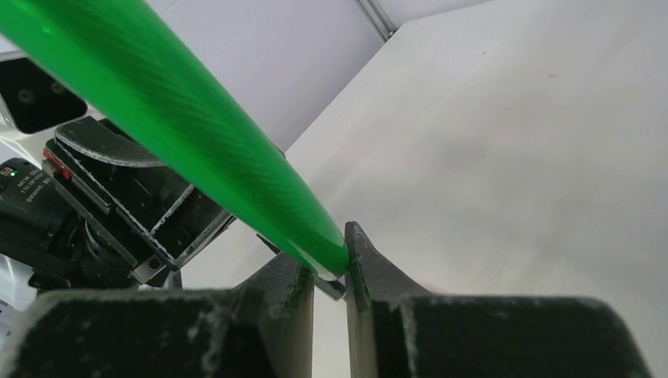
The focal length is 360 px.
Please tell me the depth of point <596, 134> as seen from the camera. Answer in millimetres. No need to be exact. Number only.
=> 294
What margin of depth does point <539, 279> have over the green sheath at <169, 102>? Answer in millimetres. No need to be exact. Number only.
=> 194
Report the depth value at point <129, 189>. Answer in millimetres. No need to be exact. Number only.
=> 196
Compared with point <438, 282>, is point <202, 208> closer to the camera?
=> Yes.
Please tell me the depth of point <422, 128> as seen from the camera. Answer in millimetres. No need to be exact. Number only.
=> 465
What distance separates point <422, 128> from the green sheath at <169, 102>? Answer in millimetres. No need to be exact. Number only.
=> 439
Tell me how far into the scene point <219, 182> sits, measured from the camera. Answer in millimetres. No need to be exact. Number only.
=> 66
